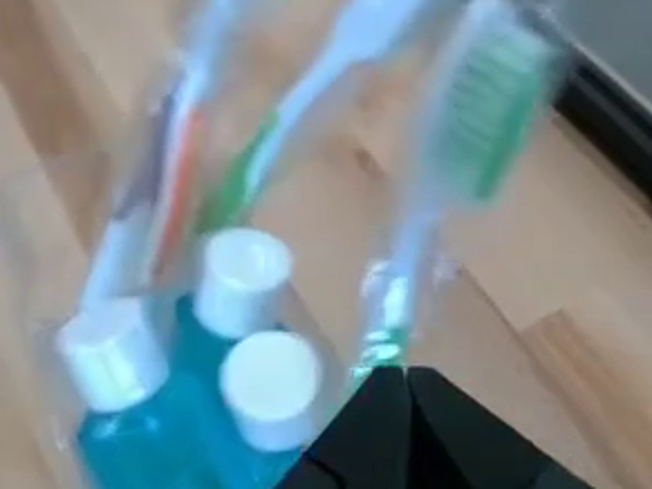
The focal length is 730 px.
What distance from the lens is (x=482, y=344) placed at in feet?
0.922

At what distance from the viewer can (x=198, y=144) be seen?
195 millimetres

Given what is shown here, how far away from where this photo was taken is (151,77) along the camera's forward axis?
1.190 ft

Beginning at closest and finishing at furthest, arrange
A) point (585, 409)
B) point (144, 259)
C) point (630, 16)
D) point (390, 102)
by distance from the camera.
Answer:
point (144, 259) < point (585, 409) < point (390, 102) < point (630, 16)

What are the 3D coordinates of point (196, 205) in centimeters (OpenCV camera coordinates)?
(-3.7, -1.1, 20.8)

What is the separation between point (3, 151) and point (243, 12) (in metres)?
0.203

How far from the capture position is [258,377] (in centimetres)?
16.5

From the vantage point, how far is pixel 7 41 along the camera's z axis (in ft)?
1.229

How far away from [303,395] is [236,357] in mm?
18

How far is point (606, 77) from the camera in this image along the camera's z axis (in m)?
0.347

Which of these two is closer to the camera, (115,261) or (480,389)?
(115,261)

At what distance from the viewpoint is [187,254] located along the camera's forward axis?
0.213 metres

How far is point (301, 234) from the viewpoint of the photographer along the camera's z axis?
0.309 meters

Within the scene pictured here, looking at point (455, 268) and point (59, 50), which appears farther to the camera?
point (59, 50)

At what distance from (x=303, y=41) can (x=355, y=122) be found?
64mm

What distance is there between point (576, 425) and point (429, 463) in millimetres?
200

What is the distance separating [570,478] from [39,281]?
0.263 meters

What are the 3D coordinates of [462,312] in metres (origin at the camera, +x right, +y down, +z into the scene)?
(0.055, 0.028, 0.289)

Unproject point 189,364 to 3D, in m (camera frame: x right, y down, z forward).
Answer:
(-0.036, 0.032, 0.192)

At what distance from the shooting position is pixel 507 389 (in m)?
0.271

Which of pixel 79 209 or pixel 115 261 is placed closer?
pixel 115 261

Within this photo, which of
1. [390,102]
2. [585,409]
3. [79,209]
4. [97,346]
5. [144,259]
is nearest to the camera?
[97,346]

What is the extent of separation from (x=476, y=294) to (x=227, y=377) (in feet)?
0.507
